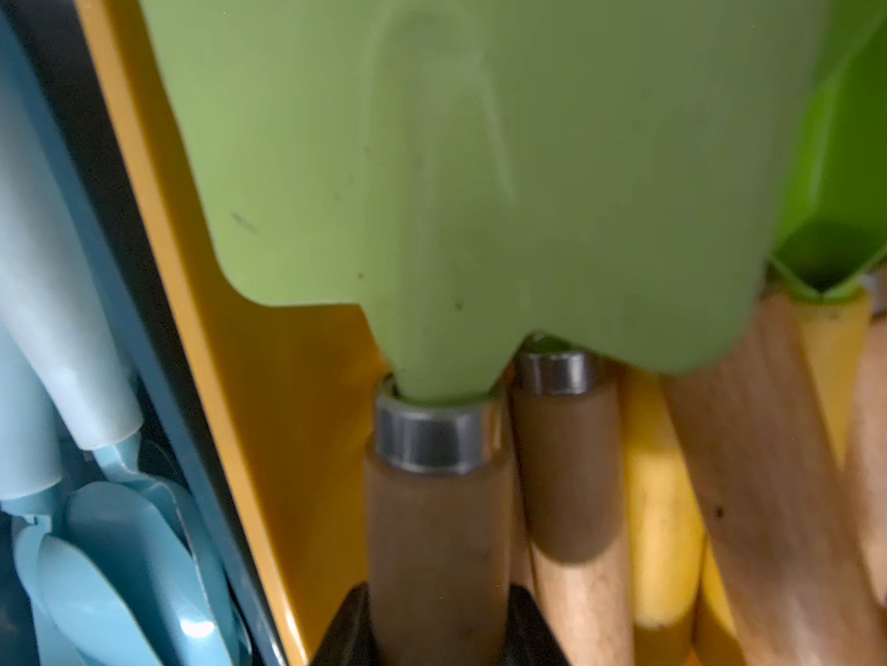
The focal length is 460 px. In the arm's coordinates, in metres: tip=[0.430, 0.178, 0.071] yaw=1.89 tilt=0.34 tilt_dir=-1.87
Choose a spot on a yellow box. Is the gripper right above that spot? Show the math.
Yellow box: at (260, 343)
Going straight down, the gripper lands at: (448, 611)
Gap right in the picture: about -0.039 m
Gap up in the picture: about 0.050 m
Picture right, in the arm's axes = (cos(yaw), sin(yaw)) = (cos(1.89), sin(1.89)) = (-0.314, 0.949)
Picture up, in the arm's axes = (-sin(yaw), cos(yaw)) = (-0.949, -0.314)
Move = gap right * picture right + gap up * picture up = -0.039 * (-0.314, 0.949) + 0.050 * (-0.949, -0.314) = (-0.035, -0.053) m
Target = tip + move = (0.430, 0.178) + (-0.035, -0.053) = (0.395, 0.125) m
Length of the move = sqrt((-0.035)^2 + (-0.053)^2) = 0.064 m
Lined up (within 0.02 m)? 0.064 >= 0.02, so no
